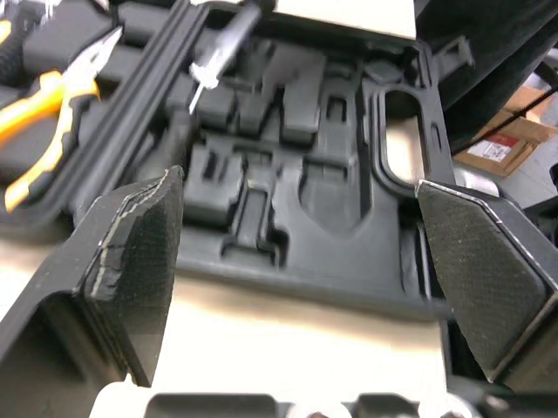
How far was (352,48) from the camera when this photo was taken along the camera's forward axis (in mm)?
282

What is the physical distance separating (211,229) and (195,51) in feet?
0.477

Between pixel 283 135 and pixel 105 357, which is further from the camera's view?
pixel 283 135

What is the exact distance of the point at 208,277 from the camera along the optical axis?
0.538ft

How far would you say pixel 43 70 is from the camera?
22.5 cm

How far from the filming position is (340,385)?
0.523 feet

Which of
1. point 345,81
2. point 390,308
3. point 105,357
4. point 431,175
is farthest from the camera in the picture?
point 345,81

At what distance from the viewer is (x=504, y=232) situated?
6.6 centimetres

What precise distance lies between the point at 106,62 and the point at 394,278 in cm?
22.1

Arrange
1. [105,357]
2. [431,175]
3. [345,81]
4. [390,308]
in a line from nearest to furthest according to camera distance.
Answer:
[105,357] → [390,308] → [431,175] → [345,81]

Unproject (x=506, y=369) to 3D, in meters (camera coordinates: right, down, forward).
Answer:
(0.045, 0.032, 0.067)

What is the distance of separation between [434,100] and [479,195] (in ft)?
0.617

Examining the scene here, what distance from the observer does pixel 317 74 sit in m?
0.253

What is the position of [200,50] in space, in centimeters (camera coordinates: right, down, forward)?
(-5.7, -11.6, 25.3)

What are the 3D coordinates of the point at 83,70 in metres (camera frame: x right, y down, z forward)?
(-0.124, -0.087, 0.217)

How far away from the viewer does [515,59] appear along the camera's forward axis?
0.894 meters

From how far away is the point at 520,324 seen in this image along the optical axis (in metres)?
0.063

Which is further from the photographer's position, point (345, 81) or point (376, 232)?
point (345, 81)

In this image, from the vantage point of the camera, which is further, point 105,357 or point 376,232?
point 376,232

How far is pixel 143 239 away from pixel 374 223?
14.3cm

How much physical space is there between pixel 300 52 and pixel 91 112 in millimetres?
158

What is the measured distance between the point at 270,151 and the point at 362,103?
0.079 metres

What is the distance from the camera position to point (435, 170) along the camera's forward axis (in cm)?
20.0
